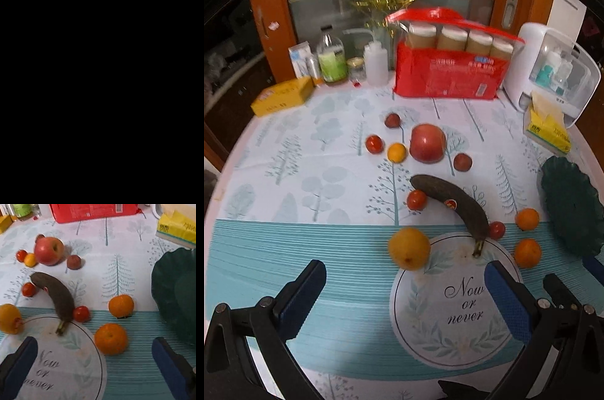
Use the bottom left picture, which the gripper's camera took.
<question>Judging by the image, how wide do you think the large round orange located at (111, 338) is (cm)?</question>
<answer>4.7 cm</answer>
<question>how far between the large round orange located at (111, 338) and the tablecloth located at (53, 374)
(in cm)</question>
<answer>10.5 cm</answer>
